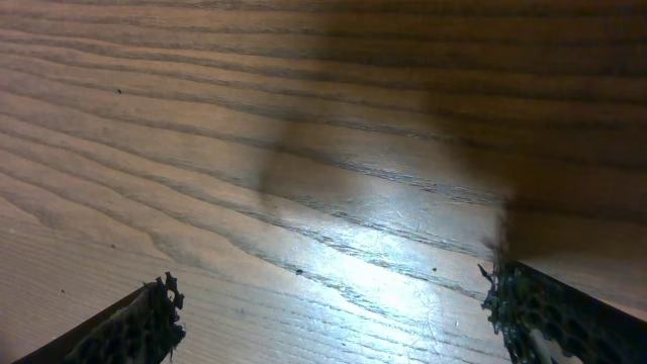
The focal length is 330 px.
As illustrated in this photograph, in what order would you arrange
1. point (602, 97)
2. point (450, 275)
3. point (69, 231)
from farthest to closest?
1. point (69, 231)
2. point (450, 275)
3. point (602, 97)

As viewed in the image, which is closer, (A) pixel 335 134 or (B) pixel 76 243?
(A) pixel 335 134

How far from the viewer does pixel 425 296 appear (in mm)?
112

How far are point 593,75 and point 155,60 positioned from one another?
13.7 cm

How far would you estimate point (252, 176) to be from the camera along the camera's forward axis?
0.121 m

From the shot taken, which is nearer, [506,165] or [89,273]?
[506,165]

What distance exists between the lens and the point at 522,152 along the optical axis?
9.1 centimetres

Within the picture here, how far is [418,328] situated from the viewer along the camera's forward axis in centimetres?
11.6

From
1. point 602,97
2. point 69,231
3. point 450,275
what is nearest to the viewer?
point 602,97

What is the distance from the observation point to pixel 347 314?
0.408 ft

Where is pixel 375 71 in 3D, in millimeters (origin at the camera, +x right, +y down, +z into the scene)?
(16, -32, 97)

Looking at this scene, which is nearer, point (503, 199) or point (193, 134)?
point (503, 199)

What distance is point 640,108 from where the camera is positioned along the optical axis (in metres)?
0.080

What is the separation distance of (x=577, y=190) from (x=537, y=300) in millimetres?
35

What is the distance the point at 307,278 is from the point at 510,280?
0.069 metres

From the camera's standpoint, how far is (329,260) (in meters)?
0.120

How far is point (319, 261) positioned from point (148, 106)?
0.295 ft

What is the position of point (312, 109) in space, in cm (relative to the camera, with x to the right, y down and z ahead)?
(-0.3, -2.3, 10.7)

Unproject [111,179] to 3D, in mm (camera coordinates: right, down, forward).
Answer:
(-94, 0, 146)

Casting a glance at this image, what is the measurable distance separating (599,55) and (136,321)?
0.130 m

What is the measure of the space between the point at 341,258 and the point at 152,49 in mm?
104

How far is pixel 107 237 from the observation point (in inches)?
6.19

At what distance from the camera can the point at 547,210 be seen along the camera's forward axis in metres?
0.093
